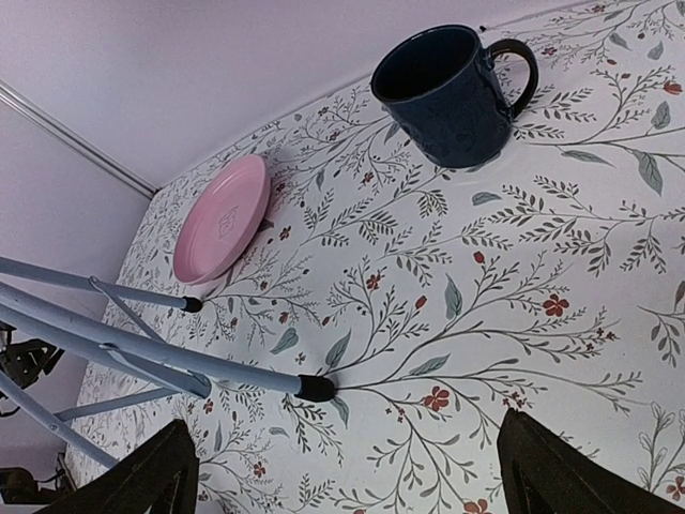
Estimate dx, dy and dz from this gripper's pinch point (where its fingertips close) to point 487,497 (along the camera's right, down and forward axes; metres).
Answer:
(0.077, 0.079, 0.065)

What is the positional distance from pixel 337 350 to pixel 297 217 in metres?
0.167

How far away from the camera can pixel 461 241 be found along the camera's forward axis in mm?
248

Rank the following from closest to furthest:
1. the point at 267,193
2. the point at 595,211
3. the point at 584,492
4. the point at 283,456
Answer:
the point at 584,492
the point at 595,211
the point at 283,456
the point at 267,193

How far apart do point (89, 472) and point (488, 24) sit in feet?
3.023

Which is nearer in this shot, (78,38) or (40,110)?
(78,38)

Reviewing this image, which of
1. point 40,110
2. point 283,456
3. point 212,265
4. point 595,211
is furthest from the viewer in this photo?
point 40,110

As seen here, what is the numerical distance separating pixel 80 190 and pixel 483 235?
93.9 centimetres

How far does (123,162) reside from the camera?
801mm

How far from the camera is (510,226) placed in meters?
0.229

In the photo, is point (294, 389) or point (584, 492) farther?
point (294, 389)

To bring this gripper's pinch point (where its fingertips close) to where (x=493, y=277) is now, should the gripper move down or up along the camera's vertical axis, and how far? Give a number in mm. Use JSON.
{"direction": "up", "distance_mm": 38}

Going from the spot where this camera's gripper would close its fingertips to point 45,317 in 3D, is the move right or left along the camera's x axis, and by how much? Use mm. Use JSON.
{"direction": "left", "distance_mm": 180}

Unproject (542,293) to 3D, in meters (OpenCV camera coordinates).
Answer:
(0.118, 0.023, 0.195)

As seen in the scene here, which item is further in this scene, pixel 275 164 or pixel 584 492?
pixel 275 164

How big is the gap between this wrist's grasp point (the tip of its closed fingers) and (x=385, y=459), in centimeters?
13.8

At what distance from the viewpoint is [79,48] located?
481 millimetres

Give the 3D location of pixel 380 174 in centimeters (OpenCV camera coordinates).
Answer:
(3.4, -7.6, 33.6)

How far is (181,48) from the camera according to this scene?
0.480 m

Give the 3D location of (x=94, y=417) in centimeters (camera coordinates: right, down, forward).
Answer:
(-46.5, 30.1, 52.4)

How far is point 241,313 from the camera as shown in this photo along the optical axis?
0.370 m

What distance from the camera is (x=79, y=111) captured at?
64.3 cm

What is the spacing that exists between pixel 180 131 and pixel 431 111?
613mm

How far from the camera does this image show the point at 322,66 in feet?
1.578

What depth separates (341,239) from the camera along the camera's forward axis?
1.071ft

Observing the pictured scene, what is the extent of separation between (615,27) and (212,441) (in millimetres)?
558

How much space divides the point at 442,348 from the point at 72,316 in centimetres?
23.1
